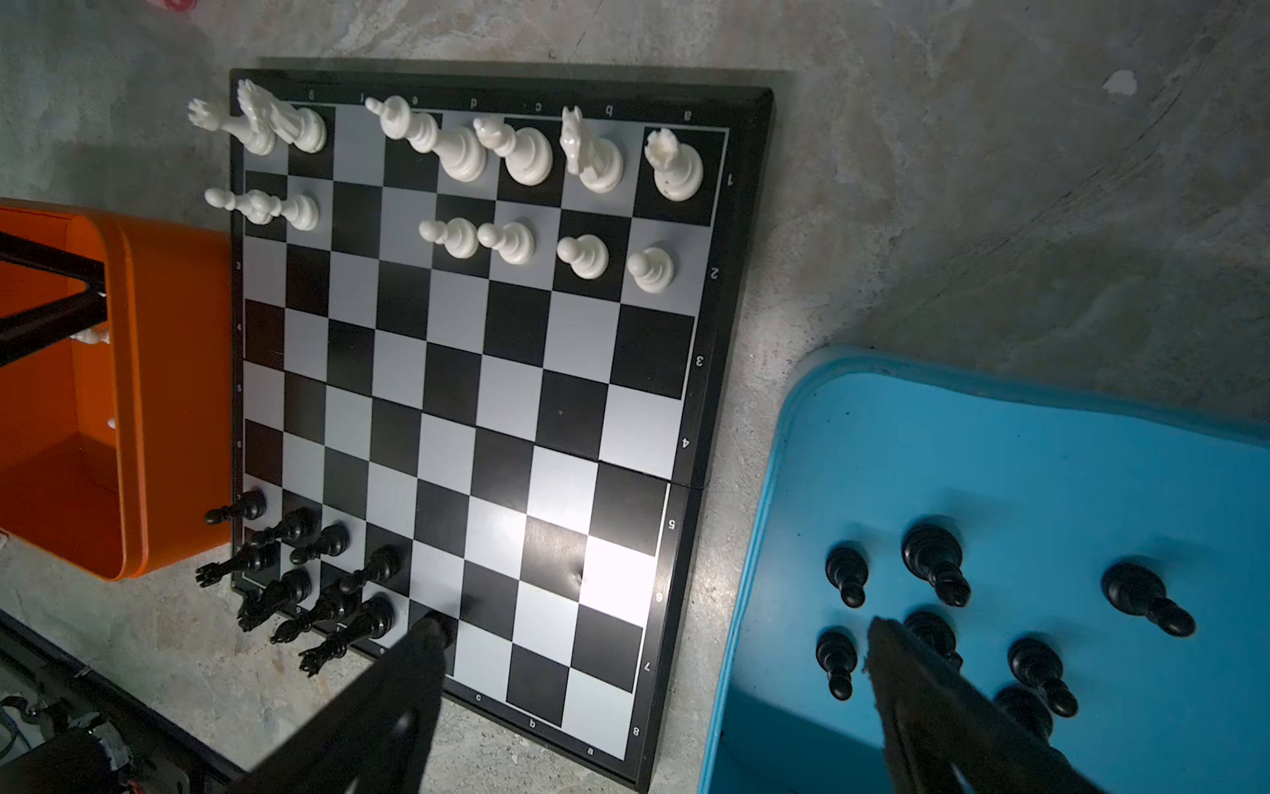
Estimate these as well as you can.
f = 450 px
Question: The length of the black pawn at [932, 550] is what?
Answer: roughly 0.028m

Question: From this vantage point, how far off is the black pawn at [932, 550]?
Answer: roughly 0.162m

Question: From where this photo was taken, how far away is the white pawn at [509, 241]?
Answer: roughly 0.182m

